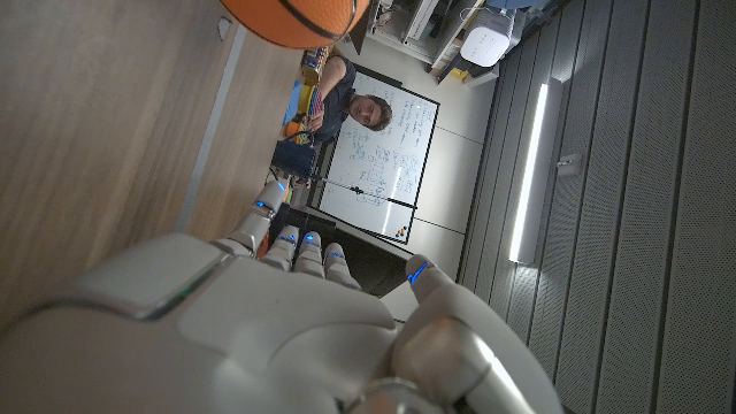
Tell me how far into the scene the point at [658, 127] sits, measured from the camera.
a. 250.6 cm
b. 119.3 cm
b. 119.3 cm
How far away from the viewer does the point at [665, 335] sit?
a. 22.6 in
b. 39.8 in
b. 39.8 in
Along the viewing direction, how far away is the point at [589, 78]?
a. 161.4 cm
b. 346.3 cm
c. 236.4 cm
a. 161.4 cm
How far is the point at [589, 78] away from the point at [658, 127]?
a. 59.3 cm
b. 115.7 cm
a. 59.3 cm
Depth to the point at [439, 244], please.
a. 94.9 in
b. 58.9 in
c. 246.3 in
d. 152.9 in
a. 94.9 in
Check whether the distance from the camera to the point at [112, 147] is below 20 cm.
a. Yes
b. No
a. Yes
